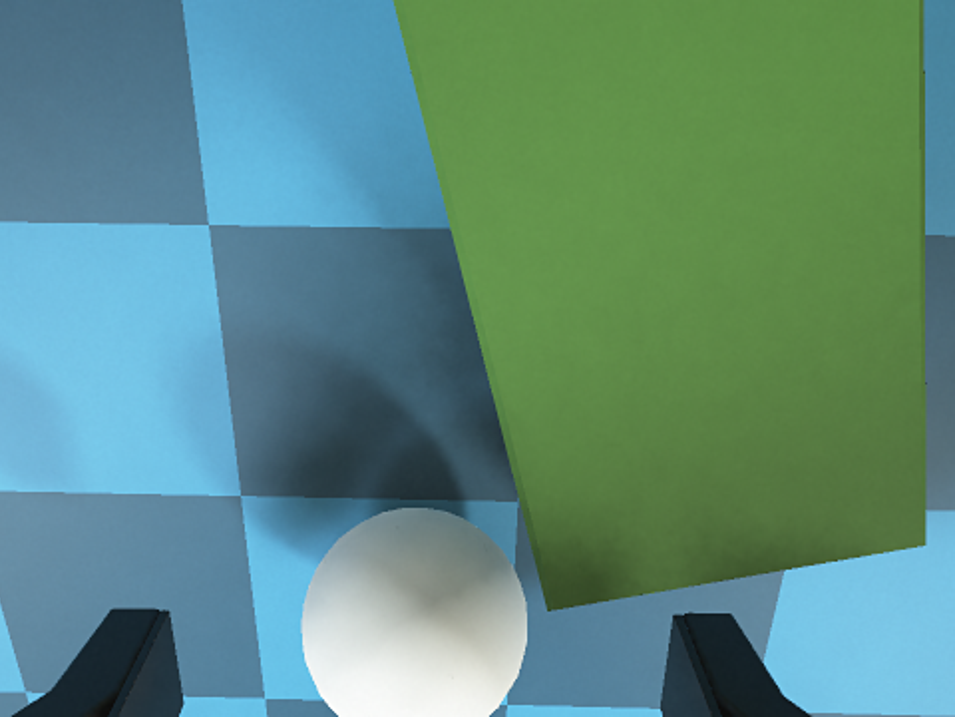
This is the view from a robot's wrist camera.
> I need to line up with the block at <691, 273>. How far sideways? Roughly is fine.
Right by 3 centimetres.
> What two moves in the plane at right angles to the fingers would put the TCP in line with the surface at <92, 484>? Roughly is fine.
Left by 6 centimetres; up by 2 centimetres.
> Gripper-to-surface at <217, 708> alignment offset, please. Roughly is fine.
Left by 5 centimetres; down by 4 centimetres.
